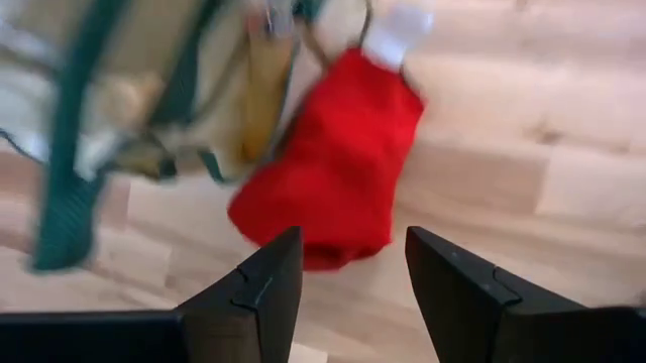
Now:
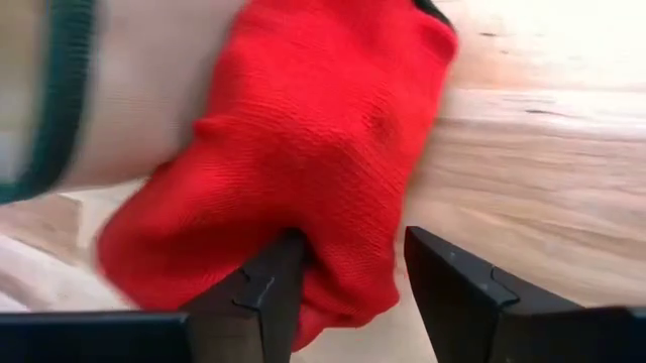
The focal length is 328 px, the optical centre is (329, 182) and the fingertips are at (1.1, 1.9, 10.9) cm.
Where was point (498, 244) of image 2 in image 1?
[431, 206]
